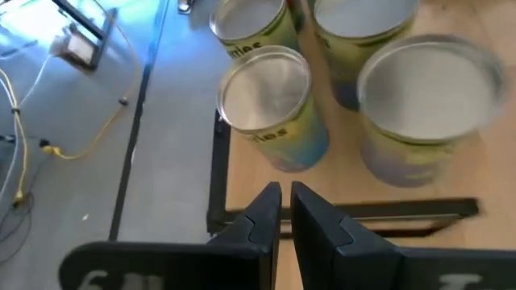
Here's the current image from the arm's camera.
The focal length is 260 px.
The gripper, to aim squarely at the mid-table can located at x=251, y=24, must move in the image up.
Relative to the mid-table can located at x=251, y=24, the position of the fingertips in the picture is lower.
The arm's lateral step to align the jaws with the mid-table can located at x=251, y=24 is 0.017 metres to the left.
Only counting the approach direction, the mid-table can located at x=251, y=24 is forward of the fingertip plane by 0.134 metres.
